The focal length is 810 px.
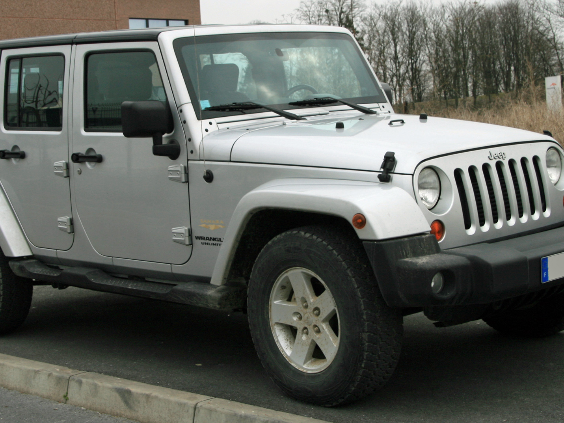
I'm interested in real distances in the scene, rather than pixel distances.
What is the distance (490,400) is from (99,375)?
214cm

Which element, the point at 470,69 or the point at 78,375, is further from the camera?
the point at 470,69

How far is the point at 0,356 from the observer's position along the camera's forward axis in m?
5.18

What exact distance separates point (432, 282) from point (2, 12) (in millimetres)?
26773

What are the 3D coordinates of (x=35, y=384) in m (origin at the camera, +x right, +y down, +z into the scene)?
(-1.45, 1.02, 4.78)

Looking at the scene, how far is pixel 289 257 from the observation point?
13.1ft

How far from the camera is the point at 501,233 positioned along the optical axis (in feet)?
13.3

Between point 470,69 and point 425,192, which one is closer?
point 425,192

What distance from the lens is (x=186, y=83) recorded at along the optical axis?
15.3 ft

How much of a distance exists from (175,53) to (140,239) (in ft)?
3.71

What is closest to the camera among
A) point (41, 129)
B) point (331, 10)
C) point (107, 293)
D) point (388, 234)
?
point (388, 234)

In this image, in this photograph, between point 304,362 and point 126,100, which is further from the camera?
point 126,100

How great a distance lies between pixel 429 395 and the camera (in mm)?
4296

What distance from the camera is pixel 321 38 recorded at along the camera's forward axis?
17.9 feet

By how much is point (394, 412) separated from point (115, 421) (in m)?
1.45

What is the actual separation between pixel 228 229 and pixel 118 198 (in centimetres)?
101

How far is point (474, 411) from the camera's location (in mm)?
4006

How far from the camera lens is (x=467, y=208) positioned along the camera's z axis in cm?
394

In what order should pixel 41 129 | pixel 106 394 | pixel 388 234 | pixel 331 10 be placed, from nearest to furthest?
pixel 388 234, pixel 106 394, pixel 41 129, pixel 331 10

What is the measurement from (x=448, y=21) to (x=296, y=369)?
43.4m

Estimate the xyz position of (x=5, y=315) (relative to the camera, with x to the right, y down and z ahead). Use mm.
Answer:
(-2003, 754, 5887)

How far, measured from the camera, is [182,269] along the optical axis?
15.5ft

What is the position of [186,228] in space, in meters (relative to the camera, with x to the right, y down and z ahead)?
(-0.55, 0.10, 4.63)
